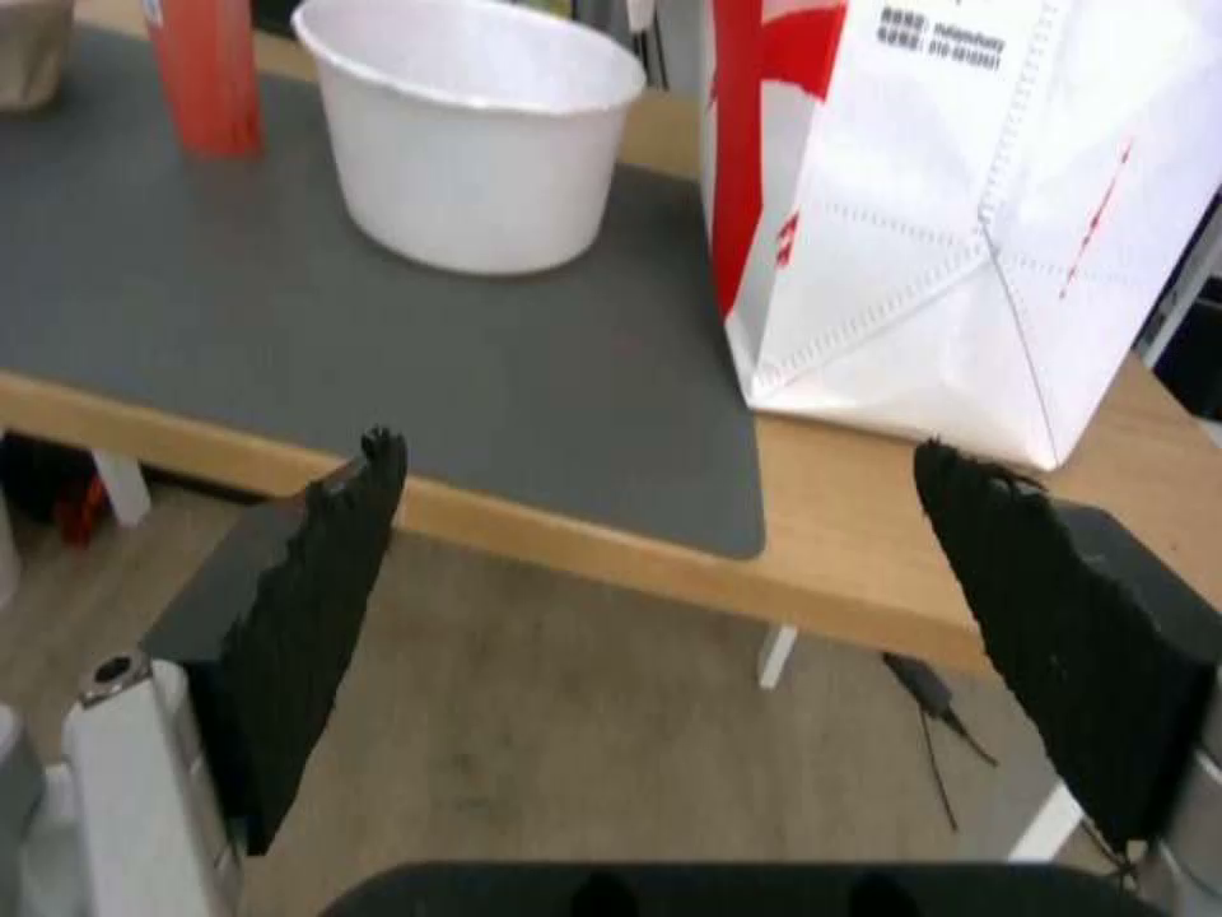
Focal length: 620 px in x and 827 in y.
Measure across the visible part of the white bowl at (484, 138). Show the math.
Physical span ~ 18.6 cm
Opposite edges: (330, 138), (621, 138)
Span in pixels = 621 - 330 = 291 px
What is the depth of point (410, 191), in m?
0.38
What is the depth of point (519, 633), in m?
1.21
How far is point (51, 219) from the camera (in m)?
0.37
